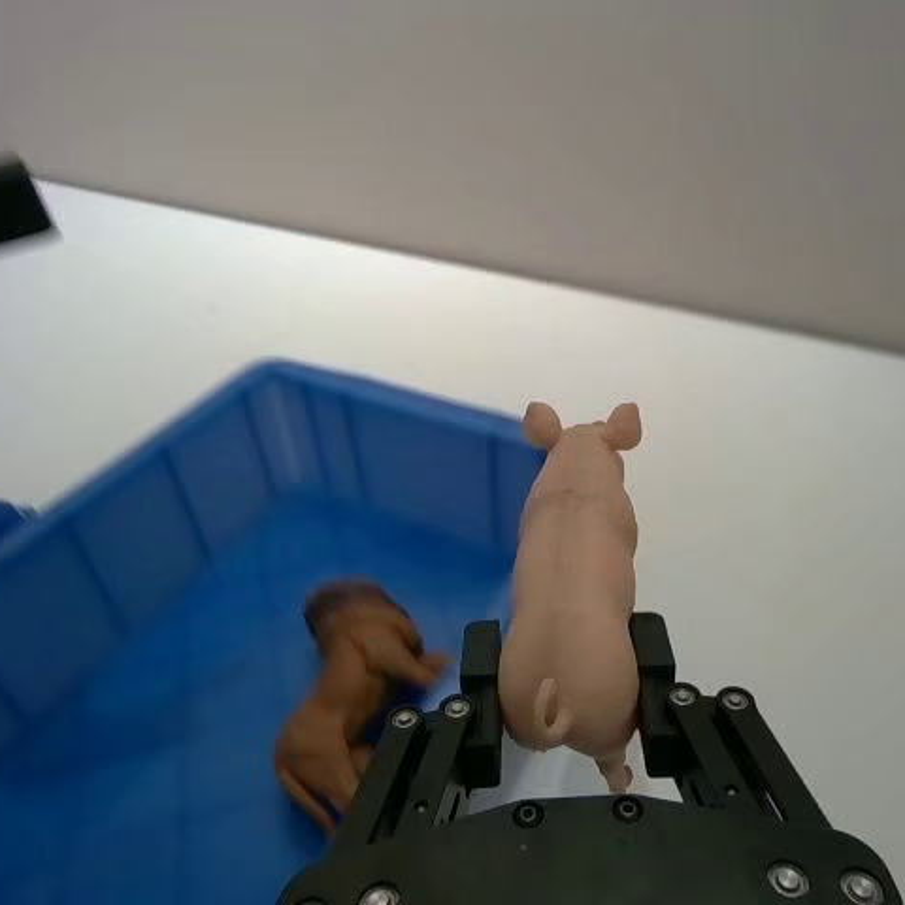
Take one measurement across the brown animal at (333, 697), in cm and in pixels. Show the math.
Actual size ≈ 6.9 cm
Endpoints: (279, 777), (396, 606)
Size in pixels = √((396 - 279)² + (777 - 606)²) = 207 px
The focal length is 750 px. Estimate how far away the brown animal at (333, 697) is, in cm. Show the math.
Depth = focal length · actual size / size in pixels = 750 · 6.9 / 207 = 25.0 cm
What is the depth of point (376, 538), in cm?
35.6
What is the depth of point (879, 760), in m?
0.273
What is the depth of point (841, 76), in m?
0.424
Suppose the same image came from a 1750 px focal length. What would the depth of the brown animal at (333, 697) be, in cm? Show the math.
Depth = focal length · actual size / size in pixels = 1750 · 6.9 / 207 = 58.3 cm
